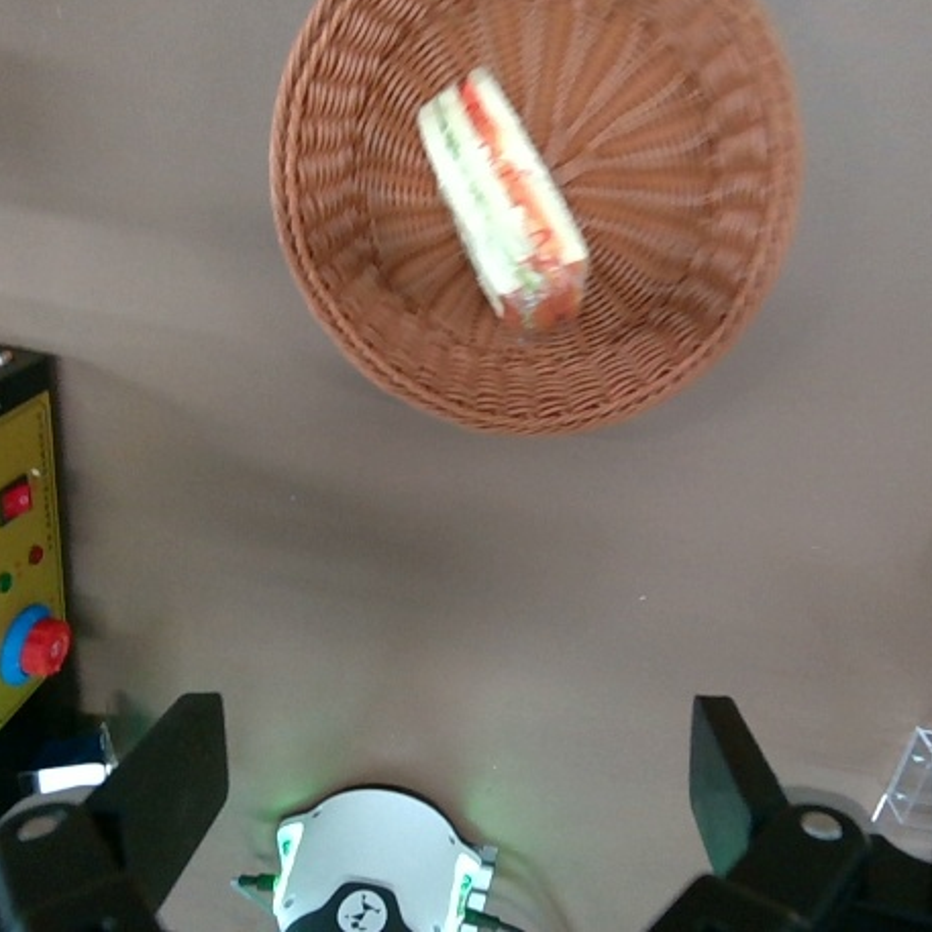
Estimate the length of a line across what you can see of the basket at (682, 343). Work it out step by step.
True size: about 29.0 cm
Edge pixels: (274, 192), (794, 192)
Size in the image = 794 - 274 = 520 px
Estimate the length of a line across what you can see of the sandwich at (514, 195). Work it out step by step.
True size: about 5.4 cm
Edge pixels: (457, 224), (550, 178)
Size in the image = sqrt((550 - 457)^2 + (224 - 178)^2) = 104 px
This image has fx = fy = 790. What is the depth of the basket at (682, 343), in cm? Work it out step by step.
Distance = focal length * true size / size in the image = 790 * 29.0 / 520 = 44.1 cm
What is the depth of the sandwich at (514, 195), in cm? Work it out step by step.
Distance = focal length * true size / size in the image = 790 * 5.4 / 104 = 41.0 cm
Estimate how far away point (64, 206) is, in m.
0.51
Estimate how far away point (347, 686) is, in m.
0.66
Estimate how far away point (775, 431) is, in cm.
54.8
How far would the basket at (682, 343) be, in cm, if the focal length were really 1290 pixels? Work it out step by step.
Distance = focal length * true size / size in the image = 1290 * 29.0 / 520 = 71.9 cm
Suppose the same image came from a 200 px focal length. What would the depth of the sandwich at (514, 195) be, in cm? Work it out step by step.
Distance = focal length * true size / size in the image = 200 * 5.4 / 104 = 10.4 cm
